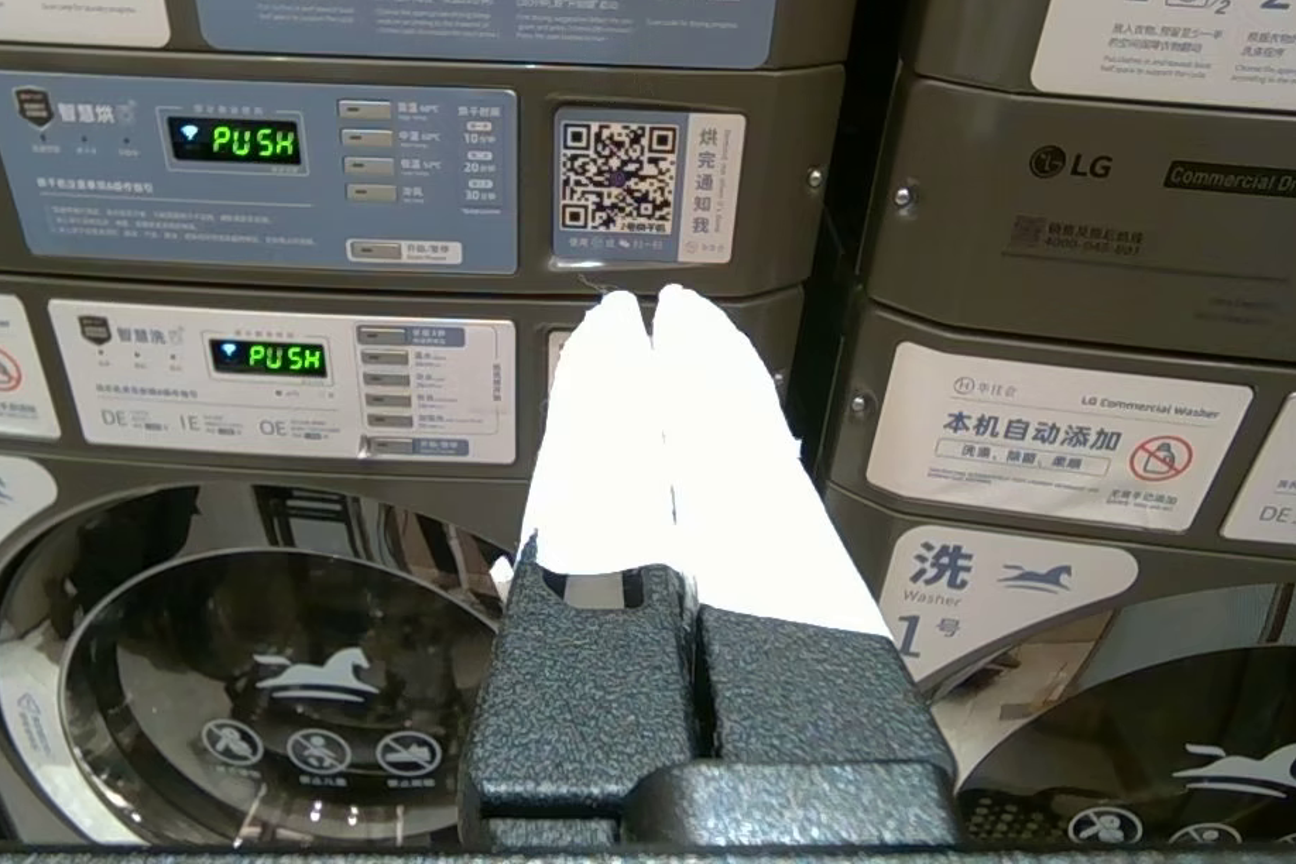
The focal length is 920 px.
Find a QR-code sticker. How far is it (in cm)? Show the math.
Pixel: (641, 187)
Endpoints: (554, 187), (736, 195)
Size in pixels = √((736 − 554)² + (195 − 187)²) = 182 px
Real size ≈ 9.9 cm
Depth = focal length × real size ÷ size in pixels = 920 × 9.9 ÷ 182 = 50.0 cm
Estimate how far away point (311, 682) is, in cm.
72.6
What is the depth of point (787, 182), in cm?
50.1
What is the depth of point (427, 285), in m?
0.524
